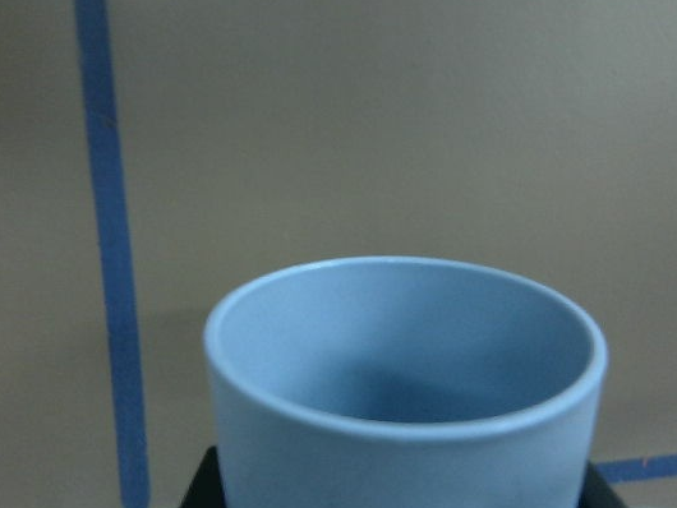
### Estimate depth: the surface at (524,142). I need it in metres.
0.225 m.

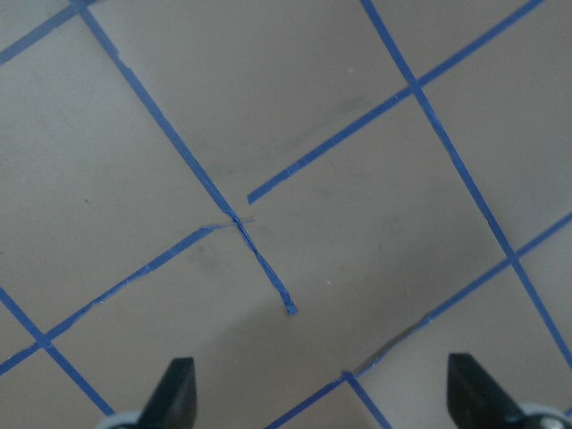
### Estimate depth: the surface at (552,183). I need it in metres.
0.482 m.

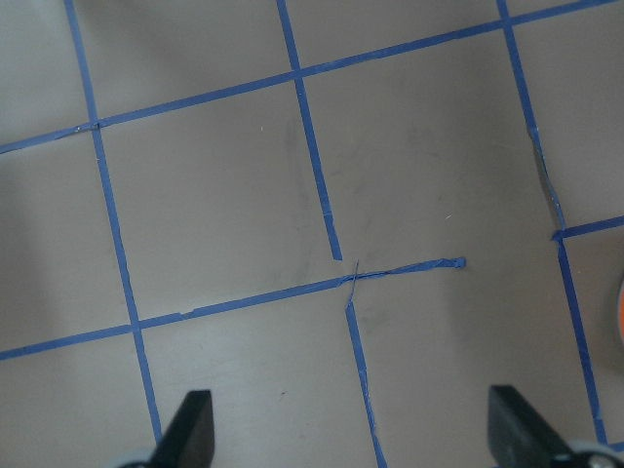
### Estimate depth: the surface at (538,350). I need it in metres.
0.487 m.

